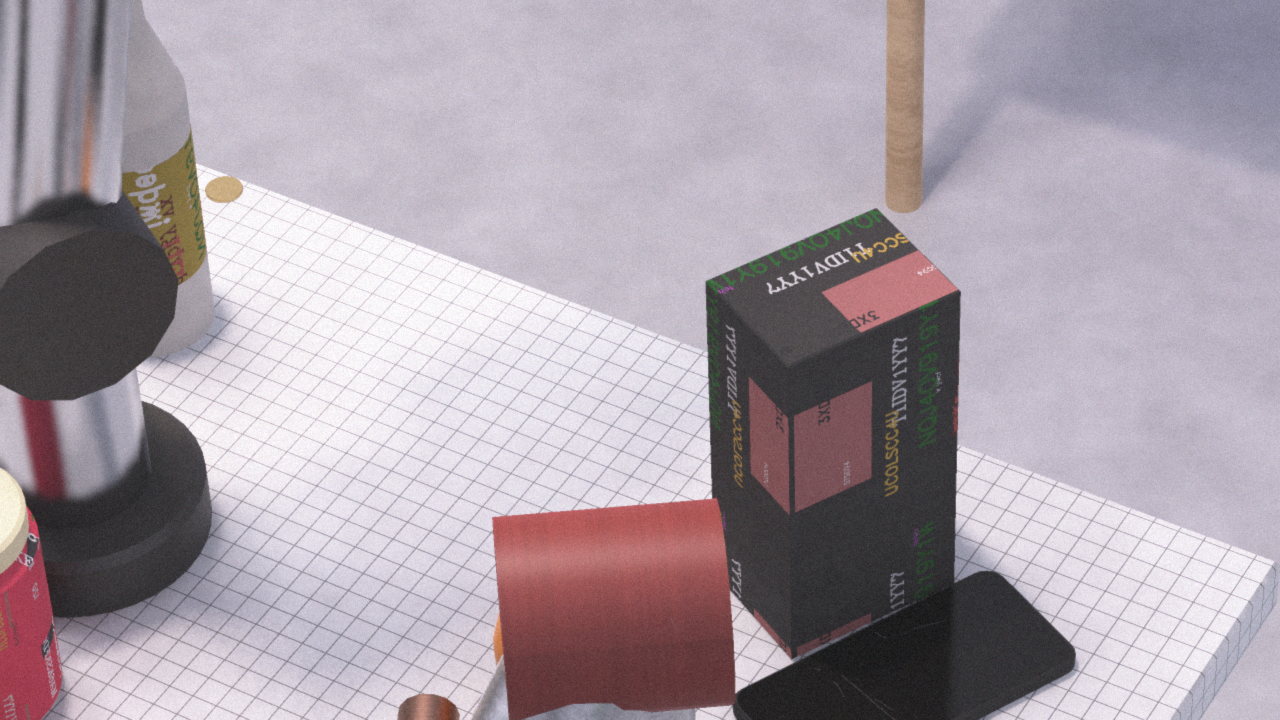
Distance of point [1006, 454] from the lens? I need it in m. No need to be exact.
3.1 m
How far away from the viewer does the coin located at [224, 189] sit? I need it in m. No need to be exact.
2.2 m
Please report the distance between the lens and point [1265, 214]. I need it in m. No need to be exact.
3.3 m
If I'm looking through this camera, how far away is the box located at [834, 429]? I need it in m. No need to be exact.
1.9 m
How much is the distance from the phone located at [922, 662] to point [196, 294]? I need it in m. No need to be exact.
0.4 m
Which sits closer to the camera, point [783, 104] or the phone located at [922, 662], in this frame?
the phone located at [922, 662]
Let me know whether point [1146, 407] is farther from the camera than 7 m.
no
